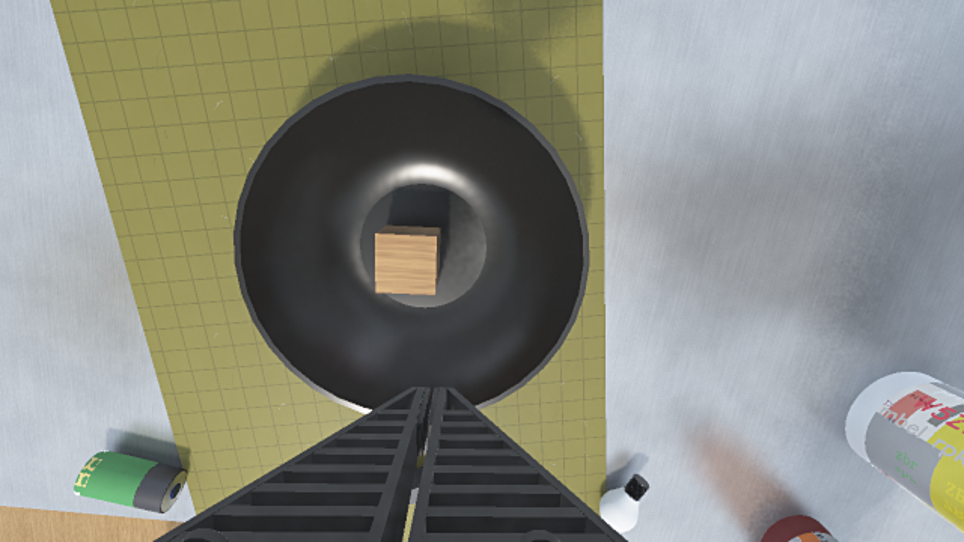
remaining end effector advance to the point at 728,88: 15.5 cm
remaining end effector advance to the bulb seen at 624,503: 14.0 cm
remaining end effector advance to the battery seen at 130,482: 13.0 cm
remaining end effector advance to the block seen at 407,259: 11.8 cm
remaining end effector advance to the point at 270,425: 15.4 cm
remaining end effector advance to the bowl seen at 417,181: 14.8 cm
